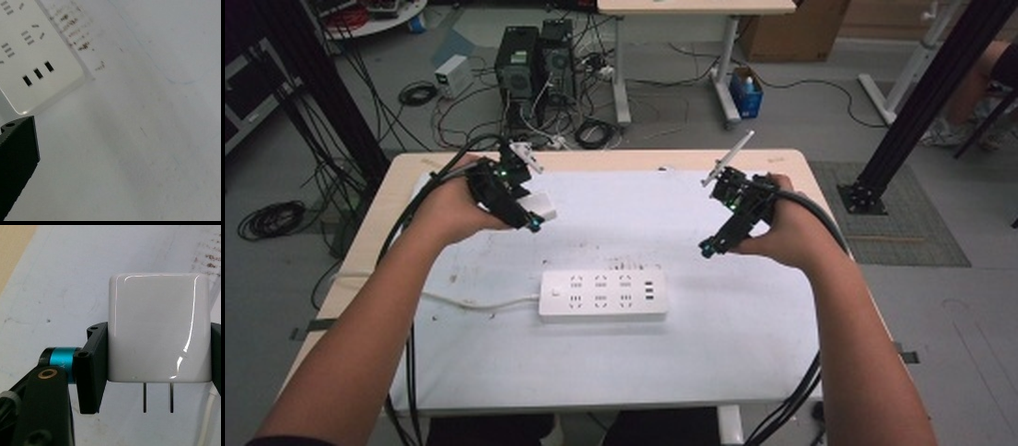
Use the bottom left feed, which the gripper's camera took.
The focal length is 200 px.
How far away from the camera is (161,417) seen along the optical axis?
239 millimetres

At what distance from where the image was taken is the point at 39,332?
0.30 m

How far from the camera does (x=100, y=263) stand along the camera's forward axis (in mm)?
289

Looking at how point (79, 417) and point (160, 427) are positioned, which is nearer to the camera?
point (160, 427)

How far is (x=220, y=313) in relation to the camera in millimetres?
208

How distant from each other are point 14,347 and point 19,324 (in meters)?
0.03

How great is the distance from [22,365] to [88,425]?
0.12 m

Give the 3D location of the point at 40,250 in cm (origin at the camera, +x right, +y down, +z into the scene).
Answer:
(-10.4, -13.0, 32.2)

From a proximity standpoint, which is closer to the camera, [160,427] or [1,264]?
[160,427]

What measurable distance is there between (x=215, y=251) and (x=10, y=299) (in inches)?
11.86

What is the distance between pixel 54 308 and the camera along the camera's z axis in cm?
30.0

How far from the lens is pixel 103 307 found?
0.915 ft

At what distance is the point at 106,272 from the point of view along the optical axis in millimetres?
285

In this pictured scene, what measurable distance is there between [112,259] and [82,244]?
0.176 feet

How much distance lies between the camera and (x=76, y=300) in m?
0.29

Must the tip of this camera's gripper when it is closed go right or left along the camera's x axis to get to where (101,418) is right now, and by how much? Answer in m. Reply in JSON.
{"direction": "left", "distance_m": 0.037}

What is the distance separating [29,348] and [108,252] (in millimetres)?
176

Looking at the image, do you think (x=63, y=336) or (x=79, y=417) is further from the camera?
(x=63, y=336)

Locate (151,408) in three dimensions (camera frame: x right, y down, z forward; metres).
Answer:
(0.051, 0.091, 0.243)

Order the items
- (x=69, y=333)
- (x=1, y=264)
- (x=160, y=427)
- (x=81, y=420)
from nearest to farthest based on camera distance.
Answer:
(x=160, y=427), (x=81, y=420), (x=69, y=333), (x=1, y=264)

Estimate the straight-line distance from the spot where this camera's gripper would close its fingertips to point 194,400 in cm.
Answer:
16.2

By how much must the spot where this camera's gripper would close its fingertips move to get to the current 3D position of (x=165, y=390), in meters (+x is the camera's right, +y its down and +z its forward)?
(0.042, 0.066, 0.133)

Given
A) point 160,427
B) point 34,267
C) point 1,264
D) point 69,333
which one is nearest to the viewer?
point 160,427

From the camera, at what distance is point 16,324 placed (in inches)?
12.34

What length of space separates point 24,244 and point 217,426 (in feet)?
1.29

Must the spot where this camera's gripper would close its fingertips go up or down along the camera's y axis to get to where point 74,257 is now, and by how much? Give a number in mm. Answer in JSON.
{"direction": "up", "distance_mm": 116}

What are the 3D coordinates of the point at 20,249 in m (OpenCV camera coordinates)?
(-0.147, -0.143, 0.355)
